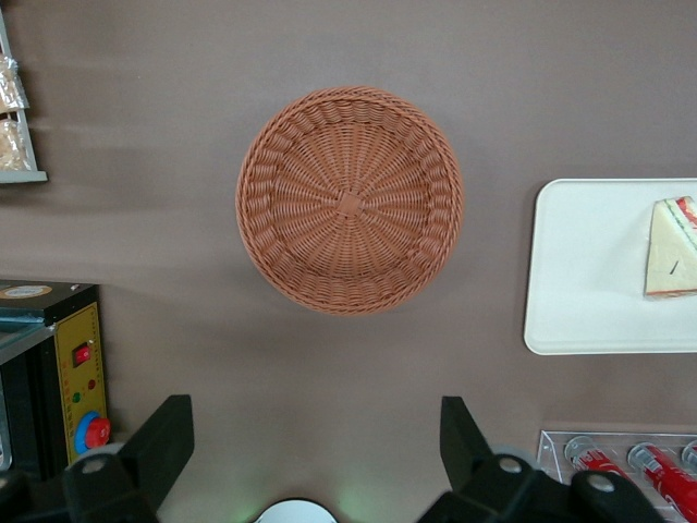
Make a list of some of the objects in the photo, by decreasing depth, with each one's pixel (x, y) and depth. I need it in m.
- red soda can: [582, 452], 0.679 m
- cake slice: [671, 271], 0.618 m
- white rectangular tray: [590, 238], 0.612 m
- red soda can: [677, 488], 0.590 m
- round wicker basket: [350, 201], 0.585 m
- gray rack: [34, 174], 0.563 m
- black yellow toaster oven: [53, 400], 0.537 m

